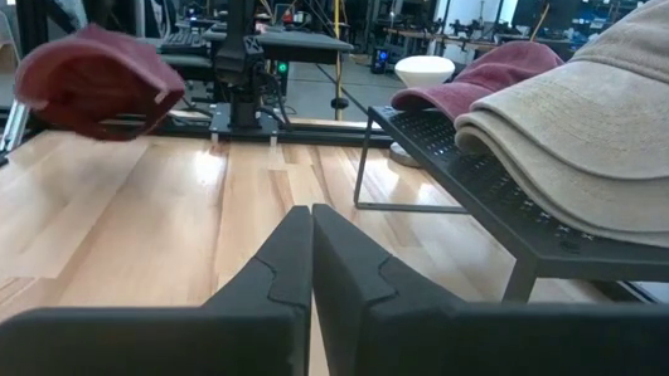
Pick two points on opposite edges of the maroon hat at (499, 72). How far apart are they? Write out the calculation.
Real size: about 15.2 cm
Edges: (416, 110), (550, 50)
Size in the image = sqrt((550 - 416)^2 + (110 - 50)^2) = 147 px
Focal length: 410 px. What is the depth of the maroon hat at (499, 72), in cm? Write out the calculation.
Depth = focal length * real size / size in the image = 410 * 15.2 / 147 = 42.4 cm
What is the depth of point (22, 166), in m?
0.580
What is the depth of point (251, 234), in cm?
46.1
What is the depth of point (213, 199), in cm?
53.3
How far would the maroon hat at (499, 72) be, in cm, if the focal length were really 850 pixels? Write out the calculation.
Depth = focal length * real size / size in the image = 850 * 15.2 / 147 = 87.9 cm
